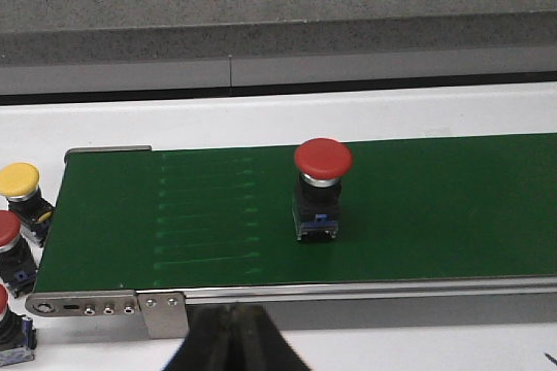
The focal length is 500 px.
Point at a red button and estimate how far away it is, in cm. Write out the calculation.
Pixel: (324, 159)
Opposite edges: (295, 159), (352, 159)
Size in the image = 352 - 295 = 57 px
True size ≈ 3.8 cm
Depth = focal length * true size / size in the image = 500 * 3.8 / 57 = 33.3 cm
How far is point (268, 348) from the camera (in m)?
0.094
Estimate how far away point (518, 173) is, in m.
0.427
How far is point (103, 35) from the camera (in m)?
0.546
